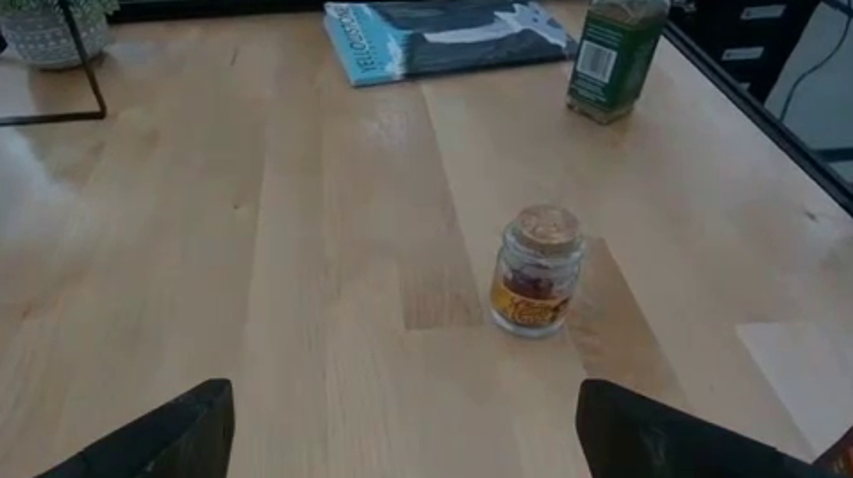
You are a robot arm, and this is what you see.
Question: How much distance separates the camera from the green-topped jar seen at (616, 47)?
Answer: About 41.0 cm

Question: teleop here, will the small cork-topped jar seen at (536, 271) fit between the pads at 2 cm open?
Answer: No

Question: How long would the small cork-topped jar seen at (536, 271) be if I held it up to a ruler?
Answer: About 6.5 cm

